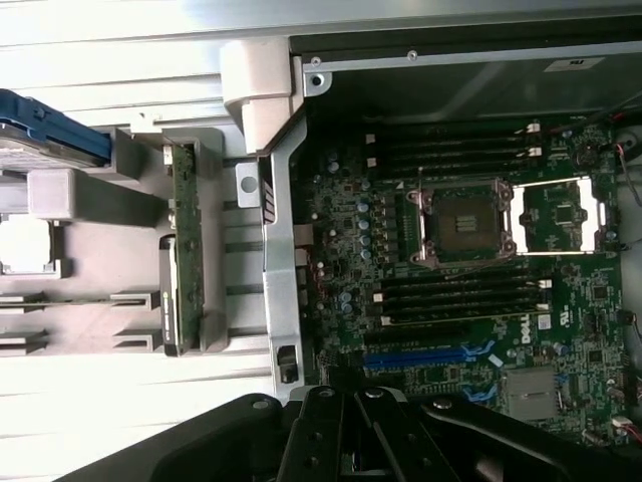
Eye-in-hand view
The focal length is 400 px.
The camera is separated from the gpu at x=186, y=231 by 12.0 inches.
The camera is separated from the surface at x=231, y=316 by 14.6 inches.
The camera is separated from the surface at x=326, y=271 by 13.8 inches.
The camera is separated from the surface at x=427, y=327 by 13.9 inches.
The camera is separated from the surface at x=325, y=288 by 13.5 inches.
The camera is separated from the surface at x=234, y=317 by 14.6 inches.
